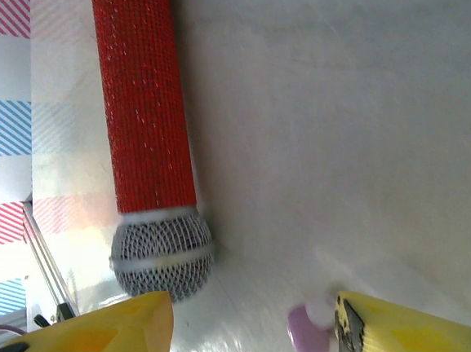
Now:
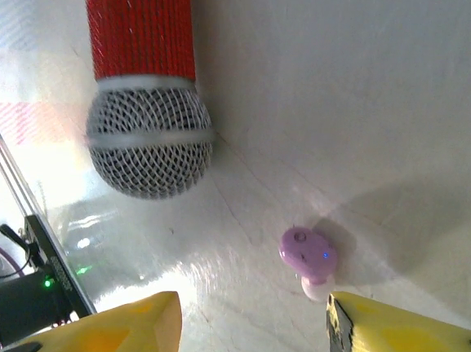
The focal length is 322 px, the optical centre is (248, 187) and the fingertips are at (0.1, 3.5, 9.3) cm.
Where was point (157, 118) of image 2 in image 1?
[165, 244]
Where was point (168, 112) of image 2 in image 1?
[174, 237]
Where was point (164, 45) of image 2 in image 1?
[169, 185]
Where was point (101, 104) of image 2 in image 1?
[123, 235]
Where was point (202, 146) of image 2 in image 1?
[203, 260]
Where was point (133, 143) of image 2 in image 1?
[147, 266]
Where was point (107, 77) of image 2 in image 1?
[127, 212]
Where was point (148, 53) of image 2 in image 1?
[157, 193]
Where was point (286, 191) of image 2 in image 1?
[277, 291]
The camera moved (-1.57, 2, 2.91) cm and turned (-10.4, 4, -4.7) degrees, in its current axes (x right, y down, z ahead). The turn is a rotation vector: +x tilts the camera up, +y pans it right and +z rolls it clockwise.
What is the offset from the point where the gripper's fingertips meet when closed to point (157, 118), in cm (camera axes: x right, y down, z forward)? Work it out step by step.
Same point in image 1: (165, 244)
Lens distortion: small
Without the rotation = (165, 244) rotated by (10.4, -4, 4.7) degrees = (140, 178)
Parallax in y = 178 − 118 = 60 px
Pixels from centre = 178 − 187 = -9 px
Depth = (focal length × move down − pixels from centre × move ahead) ÷ parallax = (322 × 2 − (-9) × 2.91) ÷ 60 = (644 − (-26.19)) ÷ 60 = 670.19 ÷ 60 = 11.2 cm
Right of the camera = (x − centre x) × depth ÷ focal length = (157 − 248) × 11.2 ÷ 322 = -3.2 cm
Down from the camera = (y − centre y) × depth ÷ focal length = (118 − 187) × 11.2 ÷ 322 = -2.4 cm
Offset = (right, down, depth) − fingertips = (-3.2, -2.4, 11.2) − (0.1, 3.5, 9.3) = (-3.3, -5.9, 1.9) cm
Would the fingertips close on that exact spot? no
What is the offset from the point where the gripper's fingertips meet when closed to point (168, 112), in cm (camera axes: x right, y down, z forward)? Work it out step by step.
Same point in image 1: (174, 237)
Lens distortion: small
Without the rotation = (174, 237) rotated by (10.4, -4, 4.7) degrees = (149, 171)
Parallax in y = 171 − 112 = 59 px
Pixels from centre = 171 − 187 = -16 px
Depth = (focal length × move down − pixels from centre × move ahead) ÷ parallax = (322 × 2 − (-16) × 2.91) ÷ 59 = (644 − (-46.56)) ÷ 59 = 690.56 ÷ 59 = 11.7 cm
Right of the camera = (x − centre x) × depth ÷ focal length = (168 − 248) × 11.7 ÷ 322 = -2.9 cm
Down from the camera = (y − centre y) × depth ÷ focal length = (112 − 187) × 11.7 ÷ 322 = -2.7 cm
Offset = (right, down, depth) − fingertips = (-2.9, -2.7, 11.7) − (0.1, 3.5, 9.3) = (-3.0, -6.2, 2.4) cm
Would the fingertips close on that exact spot? no
